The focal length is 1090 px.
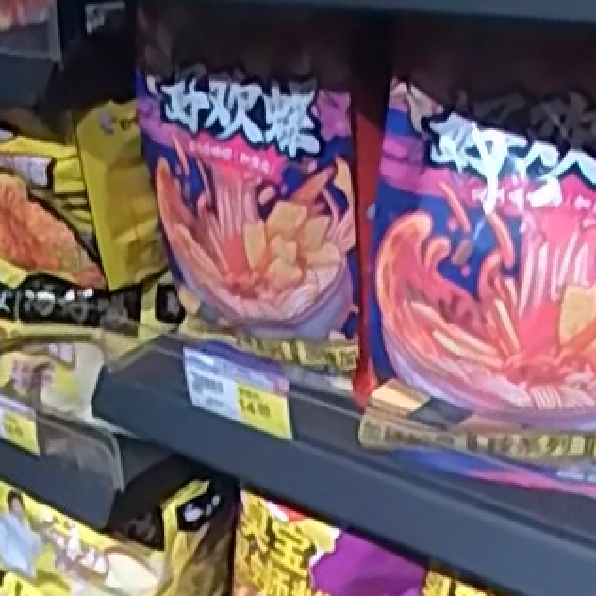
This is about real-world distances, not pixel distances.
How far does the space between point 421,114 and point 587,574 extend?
24.3cm

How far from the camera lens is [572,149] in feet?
1.69

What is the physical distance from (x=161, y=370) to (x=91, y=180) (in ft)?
0.43

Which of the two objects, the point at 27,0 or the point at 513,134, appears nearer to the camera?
the point at 513,134

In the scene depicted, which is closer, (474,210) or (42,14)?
(474,210)

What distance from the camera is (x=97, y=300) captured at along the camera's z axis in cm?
75.0

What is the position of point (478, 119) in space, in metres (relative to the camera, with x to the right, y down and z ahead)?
(0.088, -0.087, 0.533)

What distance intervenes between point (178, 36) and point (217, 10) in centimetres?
6.5

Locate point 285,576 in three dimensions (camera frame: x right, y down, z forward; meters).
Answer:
(-0.008, 0.176, 0.696)

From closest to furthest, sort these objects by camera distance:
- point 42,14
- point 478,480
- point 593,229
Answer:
point 593,229 < point 478,480 < point 42,14

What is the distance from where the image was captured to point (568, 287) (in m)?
0.51

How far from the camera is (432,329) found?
0.55m

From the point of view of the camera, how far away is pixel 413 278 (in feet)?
1.76

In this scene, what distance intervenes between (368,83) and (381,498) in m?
0.23

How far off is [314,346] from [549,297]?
0.18m

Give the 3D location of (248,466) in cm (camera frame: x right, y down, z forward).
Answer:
(-3.1, 10.4, 67.3)

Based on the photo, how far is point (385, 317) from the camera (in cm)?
56.0

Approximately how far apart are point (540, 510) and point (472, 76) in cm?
22.2

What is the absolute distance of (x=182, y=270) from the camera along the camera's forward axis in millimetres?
714

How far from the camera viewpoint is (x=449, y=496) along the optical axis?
0.58 metres

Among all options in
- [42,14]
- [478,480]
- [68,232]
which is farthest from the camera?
[68,232]

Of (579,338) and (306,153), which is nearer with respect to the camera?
(579,338)

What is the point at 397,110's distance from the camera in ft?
1.72
